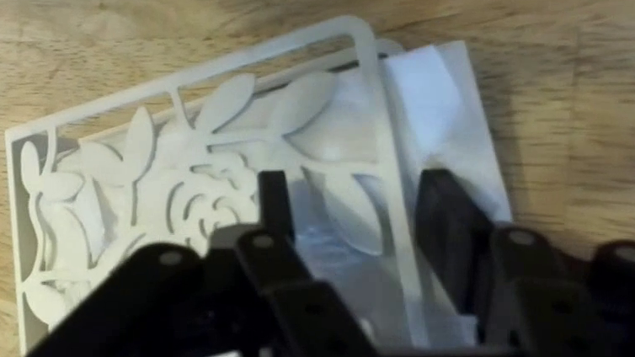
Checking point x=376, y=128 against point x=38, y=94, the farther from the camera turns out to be point x=38, y=94.
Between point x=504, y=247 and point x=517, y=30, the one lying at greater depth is point x=517, y=30.
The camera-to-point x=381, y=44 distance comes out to 8 inches.
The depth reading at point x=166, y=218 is 9 inches.
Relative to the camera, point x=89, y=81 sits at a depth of 11 inches.
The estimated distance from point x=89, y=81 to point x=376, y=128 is 6 inches.
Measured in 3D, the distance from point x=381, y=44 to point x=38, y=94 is 7 inches.
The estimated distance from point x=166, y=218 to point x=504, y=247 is 5 inches.
